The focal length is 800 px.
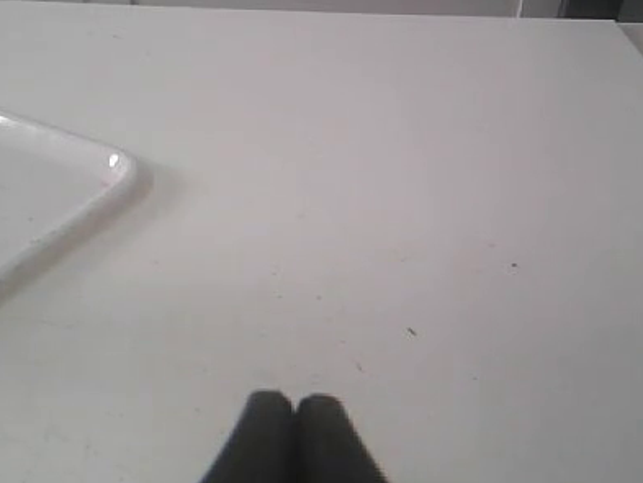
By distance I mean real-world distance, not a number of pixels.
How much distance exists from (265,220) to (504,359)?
0.15 m

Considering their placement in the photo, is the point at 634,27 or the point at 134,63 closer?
the point at 134,63

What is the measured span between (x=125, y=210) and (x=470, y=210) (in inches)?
7.58

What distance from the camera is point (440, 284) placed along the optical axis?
1.317ft

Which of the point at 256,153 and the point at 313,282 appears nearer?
the point at 313,282

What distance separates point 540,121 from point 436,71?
0.10 m

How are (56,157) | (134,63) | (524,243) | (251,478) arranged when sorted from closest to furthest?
1. (251,478)
2. (524,243)
3. (56,157)
4. (134,63)

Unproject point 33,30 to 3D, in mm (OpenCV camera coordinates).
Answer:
(-229, -168, 638)

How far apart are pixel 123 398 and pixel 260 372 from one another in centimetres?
5.8

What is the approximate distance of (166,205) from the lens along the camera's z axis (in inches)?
17.58

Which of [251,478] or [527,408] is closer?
[251,478]

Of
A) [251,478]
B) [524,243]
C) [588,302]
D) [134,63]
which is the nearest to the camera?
[251,478]

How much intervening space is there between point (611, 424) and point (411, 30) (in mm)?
421

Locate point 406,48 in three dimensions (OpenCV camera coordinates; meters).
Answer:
(0.067, -0.152, 0.639)

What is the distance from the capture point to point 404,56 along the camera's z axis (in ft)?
2.06

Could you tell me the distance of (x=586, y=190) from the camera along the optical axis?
47.9 cm

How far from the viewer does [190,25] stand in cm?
66.0

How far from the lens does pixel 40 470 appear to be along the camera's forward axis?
29.9 cm

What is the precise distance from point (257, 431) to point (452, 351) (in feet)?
0.89

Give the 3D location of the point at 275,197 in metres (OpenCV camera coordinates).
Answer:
(-0.026, -0.025, 0.458)

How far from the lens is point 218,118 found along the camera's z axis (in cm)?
53.1

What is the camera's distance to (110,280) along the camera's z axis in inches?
15.38

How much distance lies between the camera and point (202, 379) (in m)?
0.34
